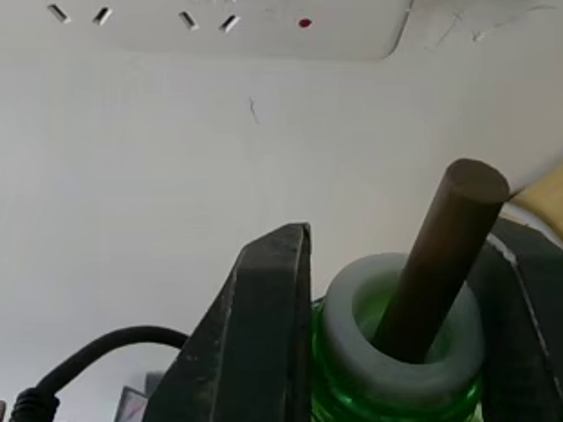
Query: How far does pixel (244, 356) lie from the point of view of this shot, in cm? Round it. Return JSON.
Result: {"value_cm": 7}
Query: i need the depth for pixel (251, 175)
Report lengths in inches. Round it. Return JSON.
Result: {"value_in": 16}
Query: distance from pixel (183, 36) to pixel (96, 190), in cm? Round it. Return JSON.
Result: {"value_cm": 20}
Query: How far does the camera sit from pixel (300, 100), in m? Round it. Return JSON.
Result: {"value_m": 0.35}
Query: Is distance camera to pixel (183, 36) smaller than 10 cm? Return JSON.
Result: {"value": false}
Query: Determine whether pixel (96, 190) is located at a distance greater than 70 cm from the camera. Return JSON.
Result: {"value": false}
